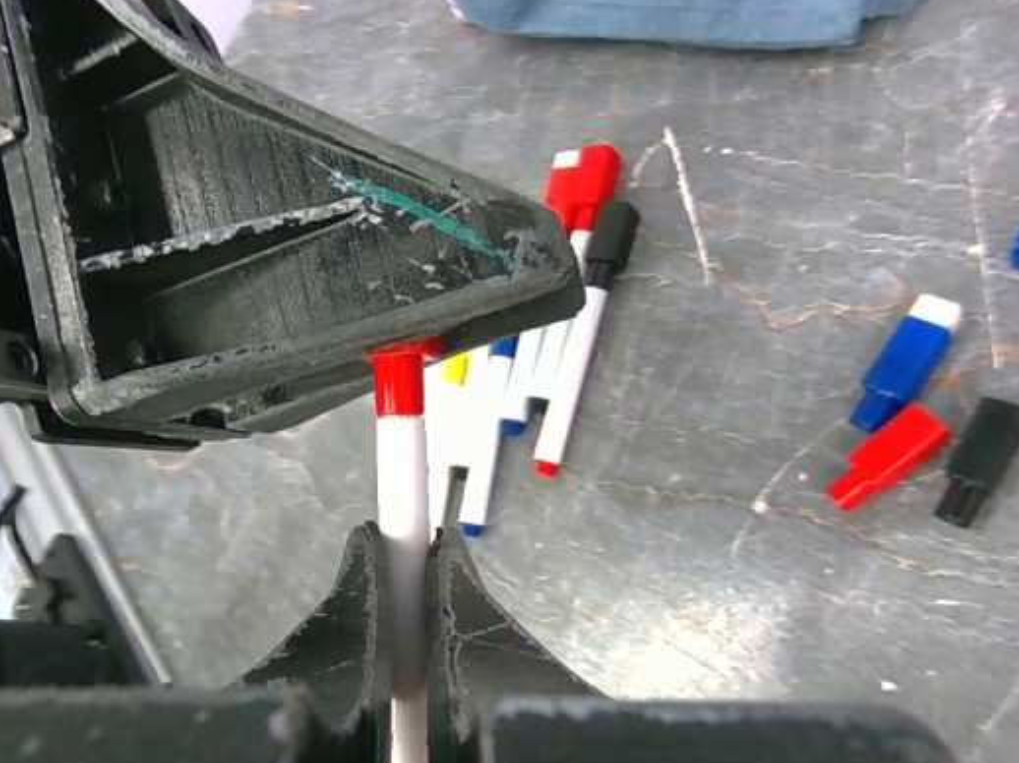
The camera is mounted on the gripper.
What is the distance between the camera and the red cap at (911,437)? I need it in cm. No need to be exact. 21
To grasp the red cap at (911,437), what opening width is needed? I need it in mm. 13
